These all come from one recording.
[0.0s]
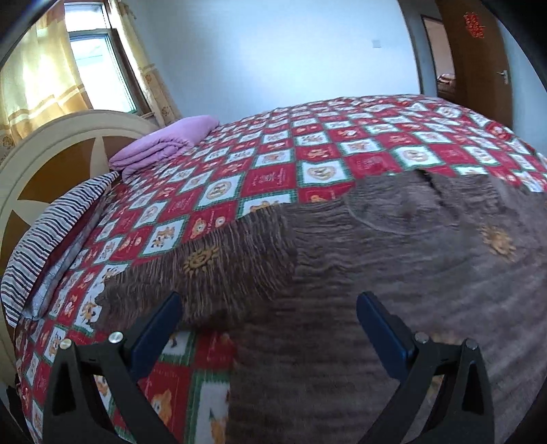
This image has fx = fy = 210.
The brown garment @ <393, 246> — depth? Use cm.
It's roughly 18.8 centimetres from the lens.
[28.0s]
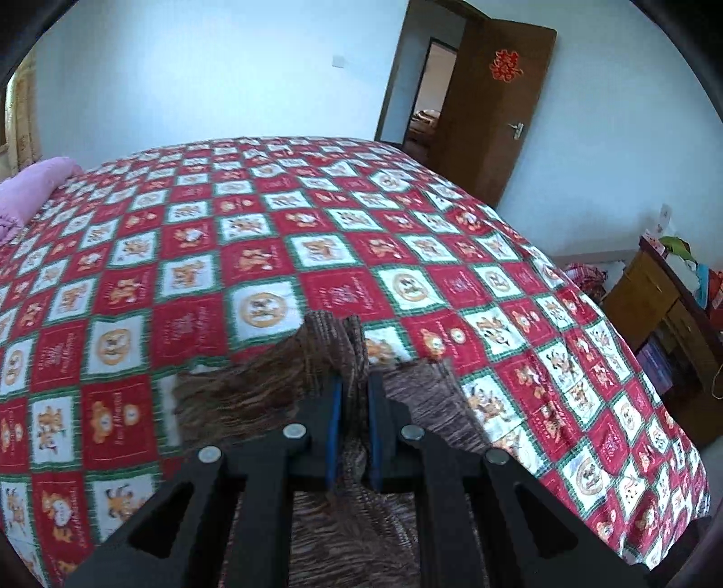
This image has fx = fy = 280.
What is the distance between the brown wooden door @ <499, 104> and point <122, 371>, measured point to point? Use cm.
It comes to 264.3 centimetres.
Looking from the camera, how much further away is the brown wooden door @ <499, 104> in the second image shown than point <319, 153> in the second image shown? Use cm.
My estimate is 80.1 centimetres.
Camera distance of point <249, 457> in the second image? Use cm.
Around 6.4 centimetres.
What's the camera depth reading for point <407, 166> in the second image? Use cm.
82.2 centimetres from the camera.
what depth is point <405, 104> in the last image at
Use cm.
Roughly 317.5 centimetres.
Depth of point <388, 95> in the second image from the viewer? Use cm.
170.7 centimetres or so.
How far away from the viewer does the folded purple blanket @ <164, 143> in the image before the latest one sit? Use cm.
Looks like 79.5 centimetres.
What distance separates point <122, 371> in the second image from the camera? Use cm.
That's 20.8 centimetres.
